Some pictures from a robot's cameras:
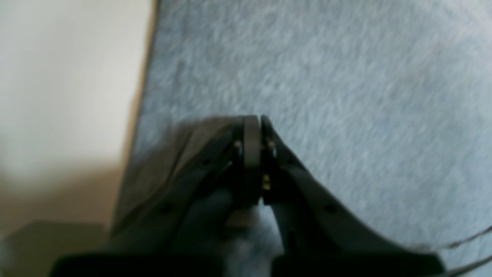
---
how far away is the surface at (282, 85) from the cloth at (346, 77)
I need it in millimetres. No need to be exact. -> ~49mm
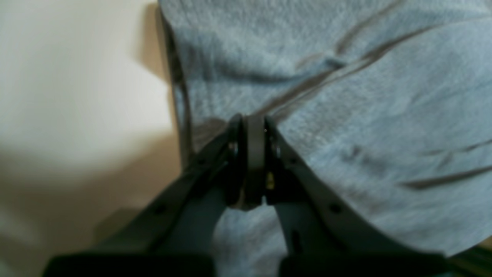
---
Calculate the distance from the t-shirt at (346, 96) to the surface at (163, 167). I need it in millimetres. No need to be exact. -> About 144mm.
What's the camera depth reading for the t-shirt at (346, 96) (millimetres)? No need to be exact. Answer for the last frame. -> The t-shirt at (346, 96) sits about 161mm away.
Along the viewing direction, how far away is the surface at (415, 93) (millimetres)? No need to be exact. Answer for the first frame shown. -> Depth: 159mm.
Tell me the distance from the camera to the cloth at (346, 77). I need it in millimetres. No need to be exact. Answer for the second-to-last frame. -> Depth: 143mm.
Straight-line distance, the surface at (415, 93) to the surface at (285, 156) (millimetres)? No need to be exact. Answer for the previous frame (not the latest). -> Estimated: 138mm.
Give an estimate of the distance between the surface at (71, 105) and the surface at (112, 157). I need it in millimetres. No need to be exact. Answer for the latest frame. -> Around 45mm, point to point.
